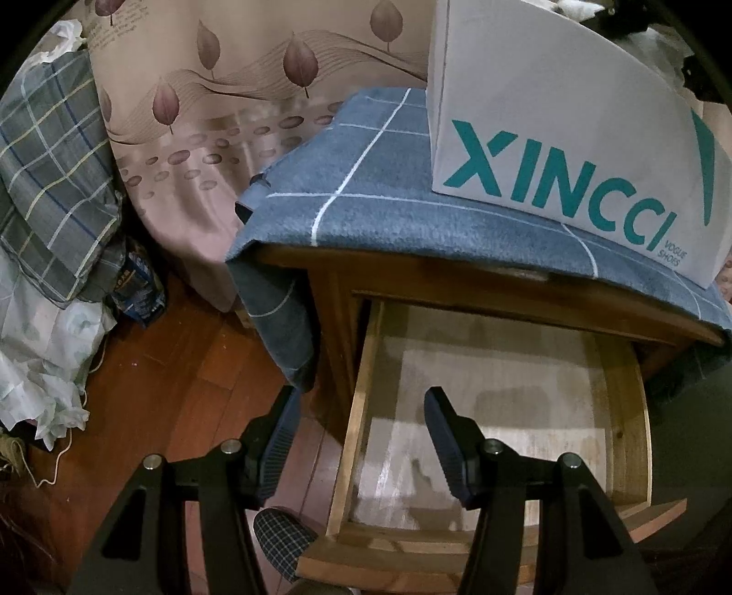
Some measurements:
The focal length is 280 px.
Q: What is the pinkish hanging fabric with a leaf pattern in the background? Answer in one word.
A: Curtain
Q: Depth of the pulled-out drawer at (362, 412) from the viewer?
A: The camera sees the pulled-out drawer at (362, 412) at a depth of 22.4 cm.
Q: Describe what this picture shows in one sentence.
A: A wooden table with an open, empty drawer stands in a room, with a blue cloth and a white box with teal lettering on top, seen past dark gripper fingers.
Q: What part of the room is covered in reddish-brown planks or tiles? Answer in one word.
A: Floor
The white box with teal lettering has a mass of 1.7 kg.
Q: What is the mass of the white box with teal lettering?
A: The white box has a mass of 1.7 kg.
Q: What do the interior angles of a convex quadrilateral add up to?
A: 360 degrees
